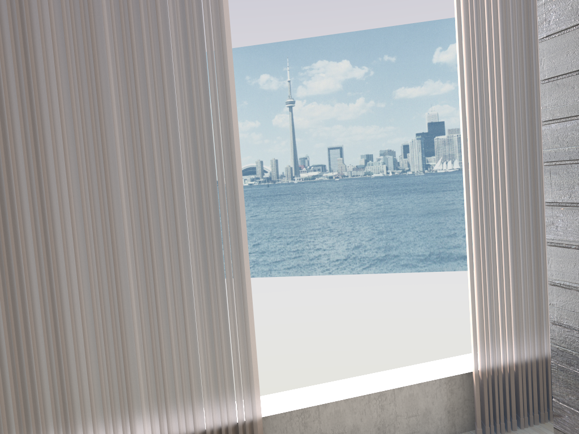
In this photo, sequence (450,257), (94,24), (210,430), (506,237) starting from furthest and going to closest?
(450,257), (506,237), (210,430), (94,24)

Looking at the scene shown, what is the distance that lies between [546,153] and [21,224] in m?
1.64

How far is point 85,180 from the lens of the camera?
1.61 m

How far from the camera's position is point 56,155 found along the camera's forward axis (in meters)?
1.57

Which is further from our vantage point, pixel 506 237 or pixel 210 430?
pixel 506 237

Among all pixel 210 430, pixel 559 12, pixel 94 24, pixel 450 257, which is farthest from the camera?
pixel 450 257

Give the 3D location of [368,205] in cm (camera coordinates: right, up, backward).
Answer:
(485, 67, -3064)

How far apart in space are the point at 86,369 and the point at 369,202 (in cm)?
2955

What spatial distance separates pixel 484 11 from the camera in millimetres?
2016

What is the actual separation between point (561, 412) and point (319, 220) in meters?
29.8

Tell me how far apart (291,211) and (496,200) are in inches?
1166

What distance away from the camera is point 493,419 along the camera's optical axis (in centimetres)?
218

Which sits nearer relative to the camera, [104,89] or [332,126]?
[104,89]

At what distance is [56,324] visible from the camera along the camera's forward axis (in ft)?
5.26

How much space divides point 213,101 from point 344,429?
136cm

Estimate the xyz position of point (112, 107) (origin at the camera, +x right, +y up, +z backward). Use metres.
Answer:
(-0.57, 0.35, -1.61)

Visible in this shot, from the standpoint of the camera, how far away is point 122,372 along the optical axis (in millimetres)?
1670

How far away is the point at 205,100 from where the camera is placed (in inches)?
67.4

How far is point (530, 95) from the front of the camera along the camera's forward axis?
6.90 feet

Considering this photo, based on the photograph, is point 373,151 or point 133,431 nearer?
point 133,431

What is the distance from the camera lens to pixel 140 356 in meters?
1.67

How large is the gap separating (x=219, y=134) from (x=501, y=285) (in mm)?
1320

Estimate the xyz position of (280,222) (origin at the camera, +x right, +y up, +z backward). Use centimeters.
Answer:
(-56, -38, -3193)
